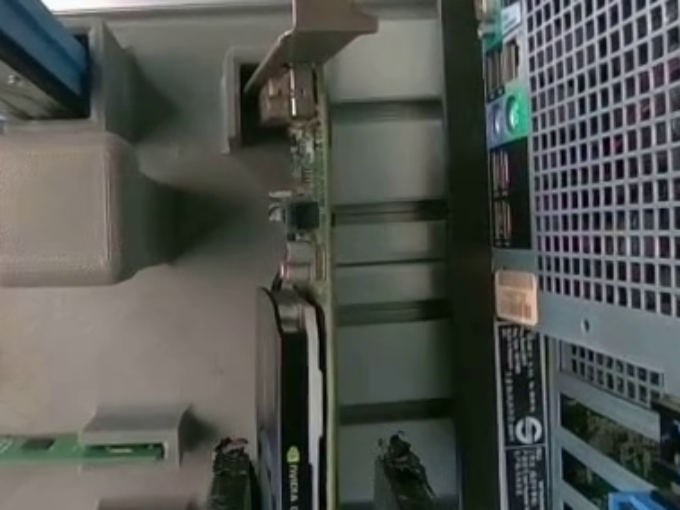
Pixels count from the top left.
Q1. Guess how far the spot at pixel [648, 8] is from the lens. Give it in mm. Answer in a sentence.
A1. That's 159 mm.

Q2. Can you measure the grey holder tray at [178, 361] to the spot at pixel [226, 469]? Give it in mm. Answer in a sentence.
A2. It comes to 135 mm.

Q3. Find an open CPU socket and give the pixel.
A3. This photo doesn't show any open CPU socket.

Q4. Which is farther out, the spot at pixel [395, 114] or the gpu? Answer in a sentence.
A4. I'd go with the spot at pixel [395, 114].

